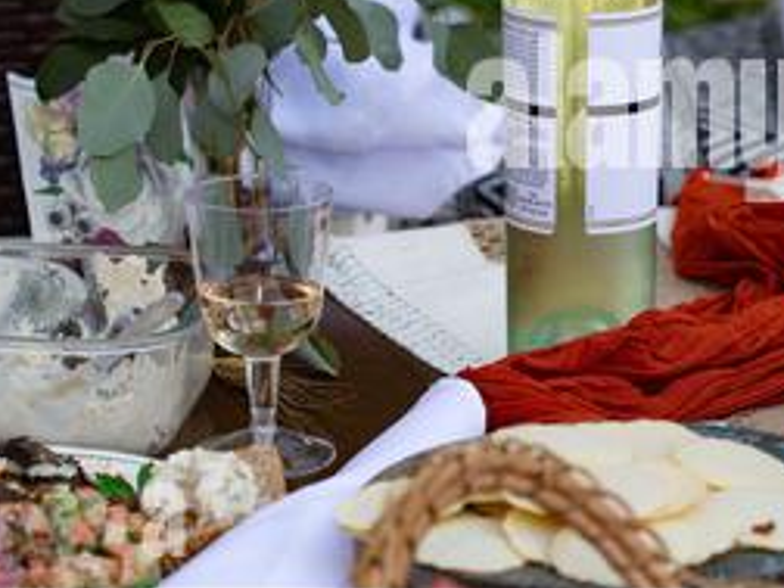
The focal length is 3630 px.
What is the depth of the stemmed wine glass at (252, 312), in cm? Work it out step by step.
Endpoints: (281, 176), (287, 486)
Actual size ≈ 14.2 cm
Size in pixels = √((287 - 281)² + (486 - 176)²) = 310 px
Distance = focal length × actual size / size in pixels = 3630 × 14.2 / 310 = 166.3 cm
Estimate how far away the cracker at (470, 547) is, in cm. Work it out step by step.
Endpoints: (415, 555), (524, 561)
Actual size ≈ 4.4 cm
Size in pixels = √((524 - 415)² + (561 - 555)²) = 109 px
Distance = focal length × actual size / size in pixels = 3630 × 4.4 / 109 = 146.5 cm
